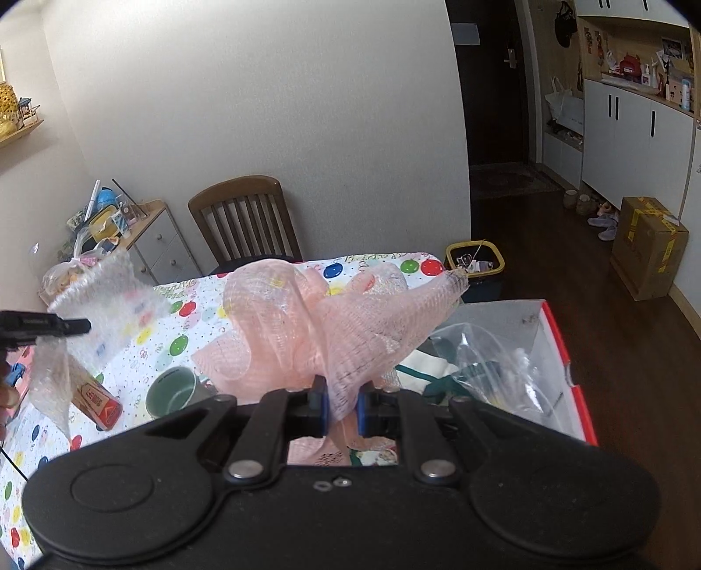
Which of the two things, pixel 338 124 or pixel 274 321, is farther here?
pixel 338 124

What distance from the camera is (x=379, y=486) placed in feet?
0.173

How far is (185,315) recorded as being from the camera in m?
0.617

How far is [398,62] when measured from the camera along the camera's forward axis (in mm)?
897

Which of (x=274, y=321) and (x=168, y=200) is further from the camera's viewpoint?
(x=168, y=200)

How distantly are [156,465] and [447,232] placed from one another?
1.411m

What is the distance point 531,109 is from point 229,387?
3075 millimetres

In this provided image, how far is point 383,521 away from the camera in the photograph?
43 mm

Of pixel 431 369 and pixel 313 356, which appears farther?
pixel 431 369

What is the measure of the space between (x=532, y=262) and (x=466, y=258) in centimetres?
56.9

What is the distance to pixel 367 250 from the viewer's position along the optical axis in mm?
1405

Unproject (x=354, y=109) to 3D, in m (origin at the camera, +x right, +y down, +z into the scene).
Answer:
(0.039, -0.670, 1.021)

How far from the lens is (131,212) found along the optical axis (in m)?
1.143

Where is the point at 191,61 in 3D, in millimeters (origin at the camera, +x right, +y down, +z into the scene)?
(-557, -870, 864)

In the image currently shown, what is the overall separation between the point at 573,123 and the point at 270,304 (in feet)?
9.135

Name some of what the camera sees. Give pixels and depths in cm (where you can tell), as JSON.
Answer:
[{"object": "red-edged box", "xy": [565, 360], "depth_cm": 25.2}, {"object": "clear plastic bag", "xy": [495, 364]}, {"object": "small red-and-tan packet", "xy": [99, 406], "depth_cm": 41.0}, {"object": "green mug", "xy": [173, 393], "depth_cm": 41.6}, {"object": "pink mesh bath sponge", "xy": [307, 325]}]

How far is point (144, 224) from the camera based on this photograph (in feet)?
3.681

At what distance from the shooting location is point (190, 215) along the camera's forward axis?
4.254 ft
